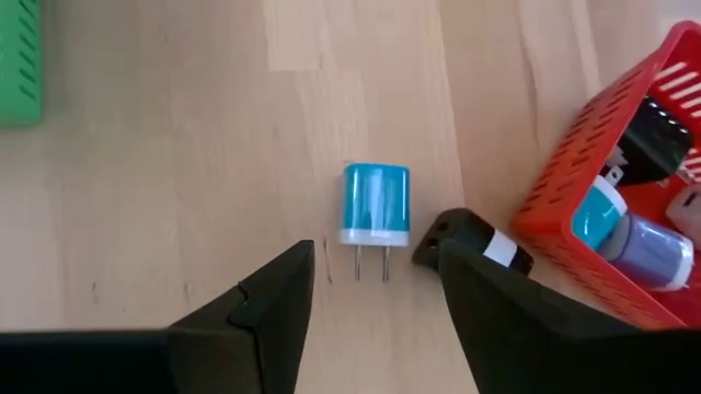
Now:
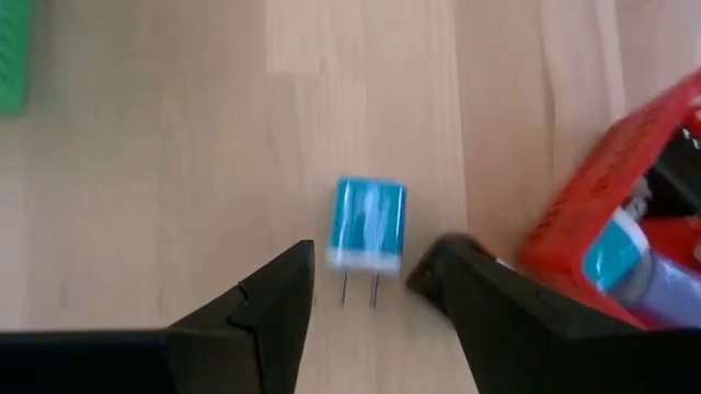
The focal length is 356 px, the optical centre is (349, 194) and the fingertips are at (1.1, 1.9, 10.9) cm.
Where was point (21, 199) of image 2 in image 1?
[46, 205]
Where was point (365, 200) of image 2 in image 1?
[372, 184]
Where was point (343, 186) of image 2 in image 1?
[351, 173]
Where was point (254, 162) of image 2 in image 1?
[263, 157]
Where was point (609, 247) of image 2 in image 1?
[592, 211]
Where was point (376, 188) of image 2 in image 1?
[381, 173]
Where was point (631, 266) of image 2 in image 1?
[612, 227]
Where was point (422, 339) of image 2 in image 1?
[431, 307]
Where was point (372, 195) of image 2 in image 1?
[378, 179]
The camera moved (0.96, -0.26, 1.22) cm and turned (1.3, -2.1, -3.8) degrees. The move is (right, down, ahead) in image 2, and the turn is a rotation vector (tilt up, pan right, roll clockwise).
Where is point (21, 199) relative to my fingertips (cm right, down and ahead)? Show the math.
Same point in image 1: (46, 205)
Lens distortion: small
Without the rotation = (46, 205) rotated by (-1.3, 2.1, 3.8) degrees = (67, 194)
Shift in x = 67 - 21 = 46 px
Pixels from centre = 67 - 349 = -282 px
Depth = (focal length * move right - pixels from centre * move ahead) / shift = (356 * 0.96 - (-282) * 1.22) / 46 = (341.76 - (-344.04)) / 46 = 685.8 / 46 = 14.9 cm
Right of the camera: about -13.9 cm
Down from the camera: about 0.2 cm
Offset = (right, down, depth) - fingertips = (-13.9, 0.2, 14.9) - (1.1, 1.9, 10.9) = (-15.0, -1.7, 4.0) cm
Would closing now pinch that exact spot? no
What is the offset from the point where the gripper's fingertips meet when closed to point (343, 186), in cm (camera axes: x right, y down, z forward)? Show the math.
Same point in image 1: (351, 173)
Lens distortion: small
Without the rotation = (351, 173) rotated by (-1.3, 2.1, 3.8) degrees = (365, 182)
Shift in x = 365 - 343 = 22 px
Pixels from centre = 365 - 349 = 16 px
Depth = (focal length * move right - pixels from centre * move ahead) / shift = (356 * 0.96 - 16 * 1.22) / 22 = (341.76 - 19.52) / 22 = 322.24 / 22 = 14.6 cm
Right of the camera = (x - centre x) * depth / focal length = (343 - 349) * 14.6 / 356 = -0.2 cm
Down from the camera = (y - centre y) * depth / focal length = (186 - 194) * 14.6 / 356 = -0.3 cm
Offset = (right, down, depth) - fingertips = (-0.2, -0.3, 14.6) - (1.1, 1.9, 10.9) = (-1.3, -2.2, 3.7) cm
Would closing now pinch that exact spot? no
